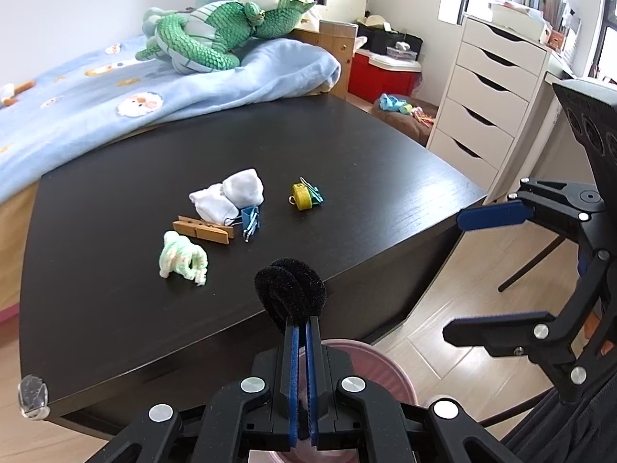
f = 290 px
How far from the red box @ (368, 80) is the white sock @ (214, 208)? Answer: ~1632mm
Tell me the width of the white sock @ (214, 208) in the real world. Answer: ~30mm
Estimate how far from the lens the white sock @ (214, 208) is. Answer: ~260mm
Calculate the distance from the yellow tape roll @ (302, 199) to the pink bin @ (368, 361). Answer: ~259mm
